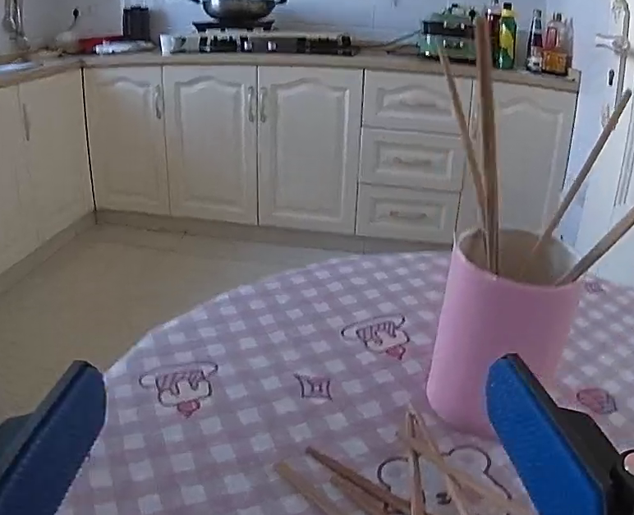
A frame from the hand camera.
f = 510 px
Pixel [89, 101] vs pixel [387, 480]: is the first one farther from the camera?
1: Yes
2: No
1: Yes
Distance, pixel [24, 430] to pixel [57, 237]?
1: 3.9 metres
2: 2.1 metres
2: 2.1 metres
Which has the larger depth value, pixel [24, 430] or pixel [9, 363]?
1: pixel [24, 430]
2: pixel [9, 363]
2: pixel [9, 363]
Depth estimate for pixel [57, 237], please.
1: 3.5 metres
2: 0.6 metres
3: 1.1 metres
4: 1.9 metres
4: 1.9 metres
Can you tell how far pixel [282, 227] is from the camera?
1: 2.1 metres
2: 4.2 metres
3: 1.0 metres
1: 2.1 metres
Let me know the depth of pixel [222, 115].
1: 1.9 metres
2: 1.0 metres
1: 1.9 metres
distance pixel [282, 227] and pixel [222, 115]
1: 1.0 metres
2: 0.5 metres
2: 0.5 metres
